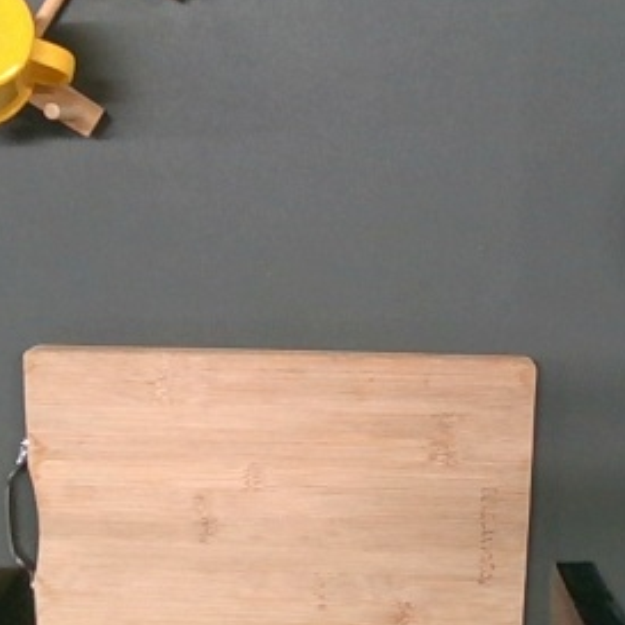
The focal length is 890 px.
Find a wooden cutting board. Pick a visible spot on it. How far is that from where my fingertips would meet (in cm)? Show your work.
Where the fingertips would meet: at (297, 622), depth ≈ 16.4 cm
Wooden cutting board: at (271, 523), depth ≈ 59.2 cm
Forward = object depth - fingertip depth = 59.2 - 16.4 = 42.8 cm
Right of the fingertips ≈ -4.4 cm
Down from the fingertips ≈ 9.5 cm
Total distance = √(forward² + right² + down²) = √(42.8² + (-4.4)² + 9.5²) = 44.1 cm
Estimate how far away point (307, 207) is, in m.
0.570
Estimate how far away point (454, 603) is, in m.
0.598
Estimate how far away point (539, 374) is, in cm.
58.0
